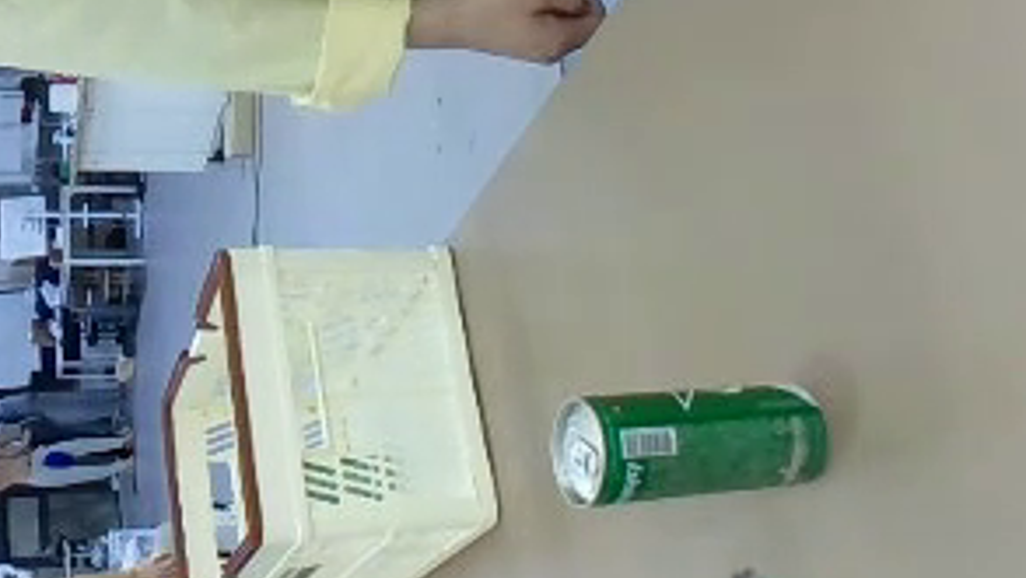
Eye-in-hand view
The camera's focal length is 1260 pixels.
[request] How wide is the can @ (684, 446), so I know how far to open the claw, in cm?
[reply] roughly 5 centimetres
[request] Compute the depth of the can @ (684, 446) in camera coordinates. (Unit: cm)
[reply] roughly 57 centimetres
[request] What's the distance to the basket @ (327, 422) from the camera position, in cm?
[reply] roughly 99 centimetres
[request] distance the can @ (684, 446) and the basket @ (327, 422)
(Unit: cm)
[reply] roughly 46 centimetres
